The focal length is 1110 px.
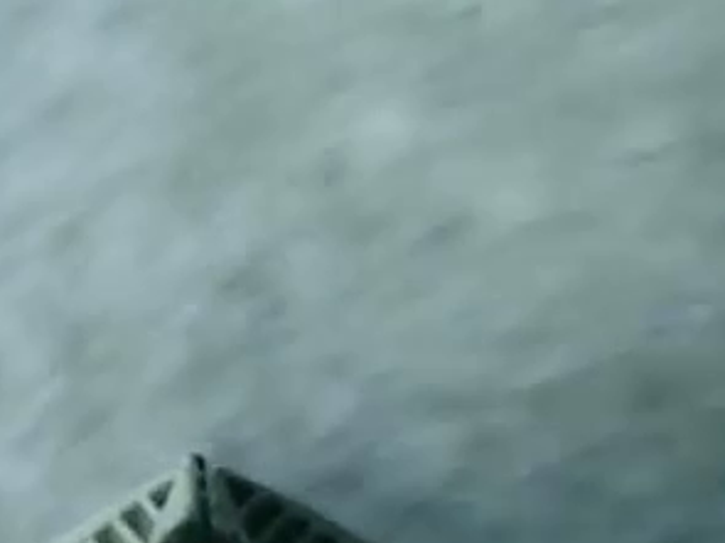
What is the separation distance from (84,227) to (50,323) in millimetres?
12

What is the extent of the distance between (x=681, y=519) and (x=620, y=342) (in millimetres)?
20

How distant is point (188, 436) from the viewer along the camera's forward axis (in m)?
0.128

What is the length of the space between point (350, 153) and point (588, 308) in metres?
0.032

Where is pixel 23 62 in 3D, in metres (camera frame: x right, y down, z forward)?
(-0.041, -0.025, 0.133)

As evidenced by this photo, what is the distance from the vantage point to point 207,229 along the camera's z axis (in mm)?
129

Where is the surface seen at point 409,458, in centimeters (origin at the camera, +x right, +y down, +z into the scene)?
(0.5, 2.1, 12.4)

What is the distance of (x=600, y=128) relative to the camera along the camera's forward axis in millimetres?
122

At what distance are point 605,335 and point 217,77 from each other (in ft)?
0.174

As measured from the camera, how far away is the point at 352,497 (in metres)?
0.125

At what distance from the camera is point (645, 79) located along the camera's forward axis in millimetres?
121

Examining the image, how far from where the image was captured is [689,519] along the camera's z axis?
0.389 feet

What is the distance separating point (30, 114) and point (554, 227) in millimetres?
63

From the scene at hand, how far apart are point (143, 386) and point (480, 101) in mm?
51

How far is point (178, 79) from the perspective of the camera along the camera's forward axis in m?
0.130

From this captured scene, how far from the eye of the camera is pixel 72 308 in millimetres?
131

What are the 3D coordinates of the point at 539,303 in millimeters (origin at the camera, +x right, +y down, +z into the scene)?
(19, 4, 123)

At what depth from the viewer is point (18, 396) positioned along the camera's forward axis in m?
0.131
